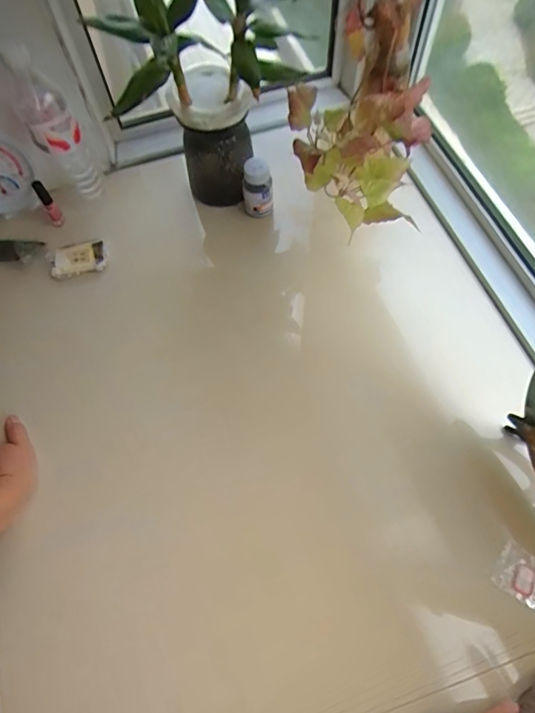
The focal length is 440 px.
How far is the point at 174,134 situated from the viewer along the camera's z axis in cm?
75.8

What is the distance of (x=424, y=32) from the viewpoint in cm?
64.7

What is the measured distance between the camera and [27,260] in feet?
2.096

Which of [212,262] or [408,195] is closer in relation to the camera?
[408,195]

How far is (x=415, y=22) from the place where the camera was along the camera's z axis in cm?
62.0

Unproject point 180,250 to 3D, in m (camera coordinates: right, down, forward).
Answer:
(-0.162, -0.197, 0.816)

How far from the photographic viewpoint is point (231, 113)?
575mm

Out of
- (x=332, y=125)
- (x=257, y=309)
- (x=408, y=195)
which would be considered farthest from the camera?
(x=257, y=309)

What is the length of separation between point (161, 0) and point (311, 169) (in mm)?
235

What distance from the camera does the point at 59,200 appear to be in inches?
28.09

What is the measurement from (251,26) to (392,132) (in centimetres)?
21.1

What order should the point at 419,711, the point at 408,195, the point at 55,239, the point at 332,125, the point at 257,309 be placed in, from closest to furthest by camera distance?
the point at 419,711 < the point at 332,125 < the point at 408,195 < the point at 55,239 < the point at 257,309

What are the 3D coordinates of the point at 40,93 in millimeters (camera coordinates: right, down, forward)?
(-303, -352, 585)

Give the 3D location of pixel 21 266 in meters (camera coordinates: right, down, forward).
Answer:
(-0.359, -0.131, 0.639)

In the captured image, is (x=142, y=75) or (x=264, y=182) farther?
(x=264, y=182)

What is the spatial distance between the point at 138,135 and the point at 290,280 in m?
0.420

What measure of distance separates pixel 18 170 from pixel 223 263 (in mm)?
371

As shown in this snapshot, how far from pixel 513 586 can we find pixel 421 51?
73.6cm

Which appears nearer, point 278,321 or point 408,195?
point 408,195

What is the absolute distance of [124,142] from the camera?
0.745 metres

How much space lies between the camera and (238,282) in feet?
3.124

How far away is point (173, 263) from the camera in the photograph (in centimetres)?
82.6

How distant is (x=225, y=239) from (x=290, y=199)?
151mm
